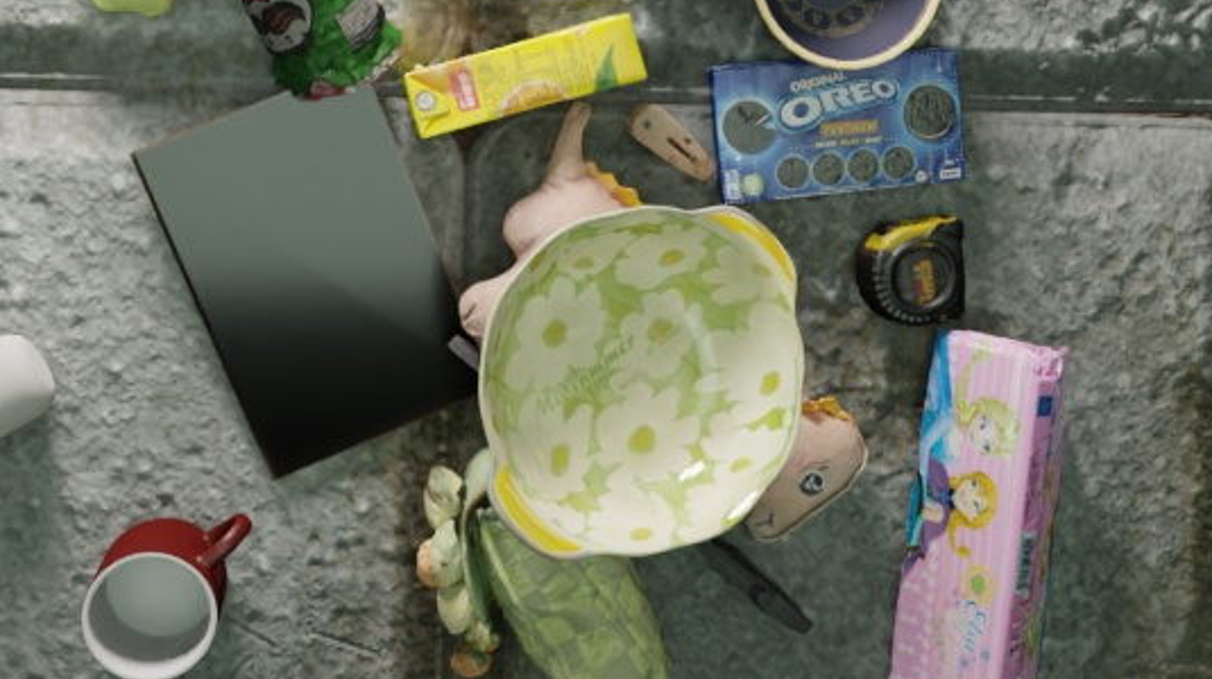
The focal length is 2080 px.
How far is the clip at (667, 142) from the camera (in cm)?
122.4
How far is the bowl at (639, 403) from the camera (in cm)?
115.0
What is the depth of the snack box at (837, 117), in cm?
124.5
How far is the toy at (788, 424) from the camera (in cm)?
122.2
